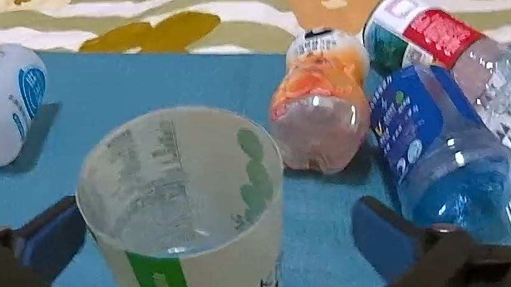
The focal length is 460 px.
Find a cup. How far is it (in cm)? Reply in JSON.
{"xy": [180, 208], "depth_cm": 14.7}
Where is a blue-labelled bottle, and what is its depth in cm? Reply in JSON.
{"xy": [437, 140], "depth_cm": 20.1}
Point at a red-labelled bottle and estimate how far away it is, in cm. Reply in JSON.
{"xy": [437, 45], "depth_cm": 28.2}
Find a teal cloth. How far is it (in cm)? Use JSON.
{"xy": [148, 85], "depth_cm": 35.3}
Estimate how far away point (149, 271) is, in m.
0.105
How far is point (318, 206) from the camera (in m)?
0.247
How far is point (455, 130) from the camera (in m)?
0.202
